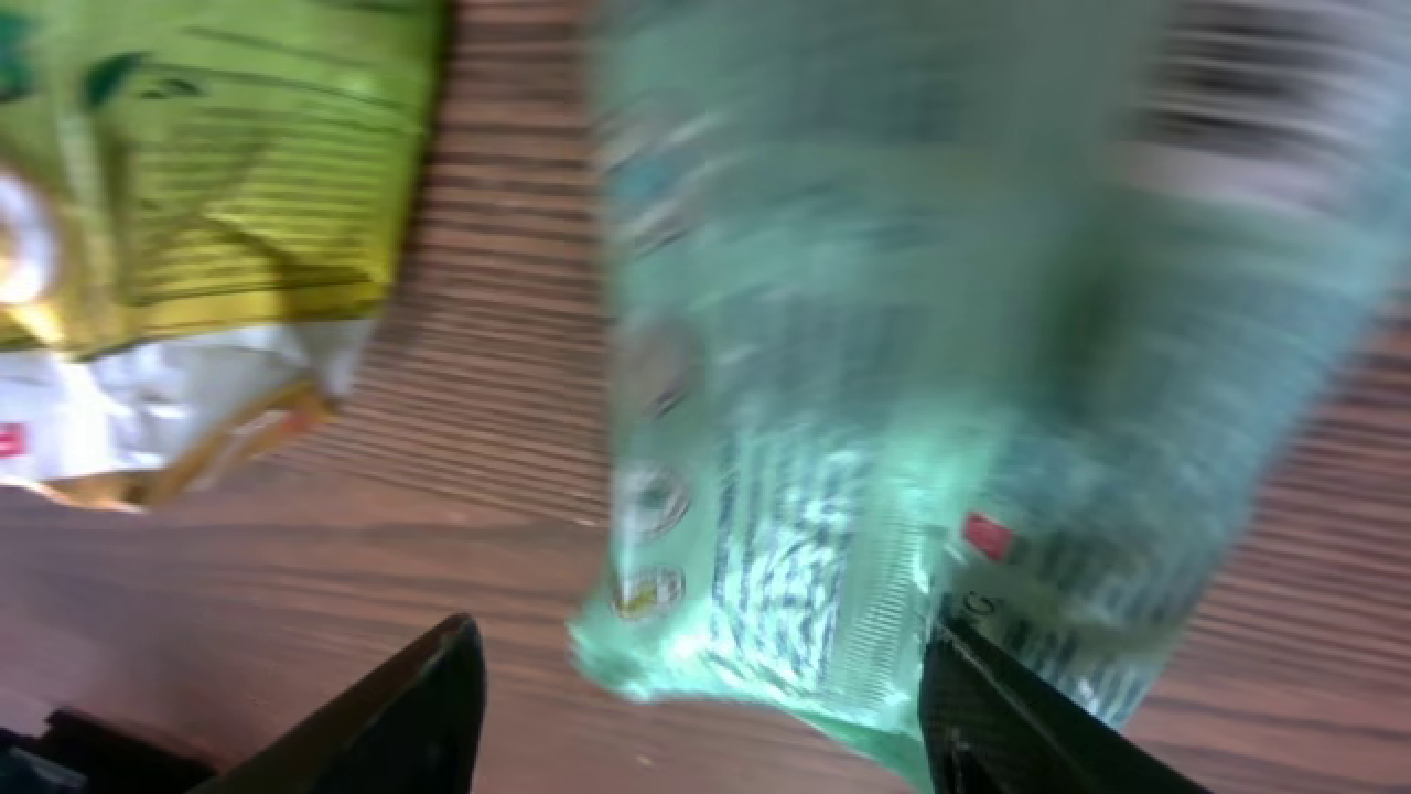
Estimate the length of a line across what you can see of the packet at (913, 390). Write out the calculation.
Physical size ≈ 9.0 cm
Endpoints: (614, 384), (1311, 399)
Apparent size = sqrt((1311 - 614)^2 + (399 - 384)^2) = 697 px
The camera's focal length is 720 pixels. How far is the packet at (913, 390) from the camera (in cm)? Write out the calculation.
Distance = focal length * physical size / apparent size = 720 * 9.0 / 697 = 9.3 cm
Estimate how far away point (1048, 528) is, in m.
0.096
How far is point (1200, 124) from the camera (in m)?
0.071
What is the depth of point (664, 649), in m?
0.132
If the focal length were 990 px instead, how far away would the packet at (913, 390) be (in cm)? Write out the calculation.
Distance = focal length * physical size / apparent size = 990 * 9.0 / 697 = 12.8 cm
